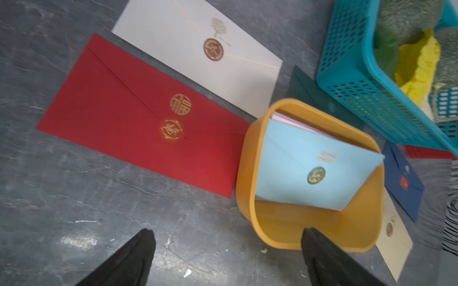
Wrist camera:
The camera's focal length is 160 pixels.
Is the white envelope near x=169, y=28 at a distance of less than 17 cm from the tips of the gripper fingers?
No

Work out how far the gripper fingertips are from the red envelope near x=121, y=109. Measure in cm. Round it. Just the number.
17

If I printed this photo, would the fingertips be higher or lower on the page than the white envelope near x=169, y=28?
Lower

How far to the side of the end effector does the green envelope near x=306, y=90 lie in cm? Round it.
right by 14

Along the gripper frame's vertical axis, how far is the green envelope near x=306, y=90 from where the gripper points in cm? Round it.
up by 4

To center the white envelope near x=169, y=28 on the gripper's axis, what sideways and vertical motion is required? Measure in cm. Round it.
left by 7; up by 12

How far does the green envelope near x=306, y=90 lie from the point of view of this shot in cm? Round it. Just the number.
29

